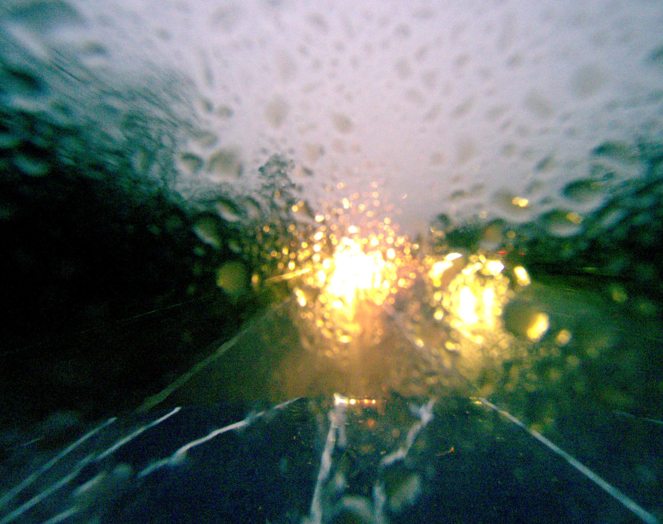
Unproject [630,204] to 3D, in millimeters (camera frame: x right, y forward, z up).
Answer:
(43525, 38381, 8419)

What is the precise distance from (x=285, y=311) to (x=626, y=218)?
183 ft

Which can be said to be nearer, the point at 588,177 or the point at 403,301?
the point at 403,301

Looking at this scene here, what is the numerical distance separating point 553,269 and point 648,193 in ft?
144

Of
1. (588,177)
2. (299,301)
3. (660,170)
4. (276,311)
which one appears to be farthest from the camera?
(588,177)

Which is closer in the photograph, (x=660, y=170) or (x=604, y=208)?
(x=660, y=170)

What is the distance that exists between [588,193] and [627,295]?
53751 millimetres

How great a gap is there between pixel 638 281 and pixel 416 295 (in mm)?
7349

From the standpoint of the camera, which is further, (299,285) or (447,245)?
(447,245)

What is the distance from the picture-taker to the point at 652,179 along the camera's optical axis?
37.2 metres

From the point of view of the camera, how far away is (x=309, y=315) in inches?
313

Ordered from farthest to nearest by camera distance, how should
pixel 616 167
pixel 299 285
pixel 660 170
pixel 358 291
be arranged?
pixel 616 167 > pixel 660 170 > pixel 299 285 > pixel 358 291

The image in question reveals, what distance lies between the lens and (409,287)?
554 inches

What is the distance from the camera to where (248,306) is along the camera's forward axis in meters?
9.42

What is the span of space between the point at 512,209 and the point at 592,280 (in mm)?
12041

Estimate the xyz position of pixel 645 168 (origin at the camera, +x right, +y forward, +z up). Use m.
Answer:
(46.64, 39.03, 13.84)

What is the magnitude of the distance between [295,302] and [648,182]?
55.5m

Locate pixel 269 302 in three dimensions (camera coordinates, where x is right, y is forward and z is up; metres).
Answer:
(-2.37, 10.54, -1.53)

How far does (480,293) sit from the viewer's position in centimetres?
1099

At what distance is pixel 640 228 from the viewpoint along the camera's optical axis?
34744mm

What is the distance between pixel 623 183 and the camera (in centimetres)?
4017

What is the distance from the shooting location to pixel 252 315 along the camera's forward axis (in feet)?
27.4

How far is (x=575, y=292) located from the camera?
424 inches
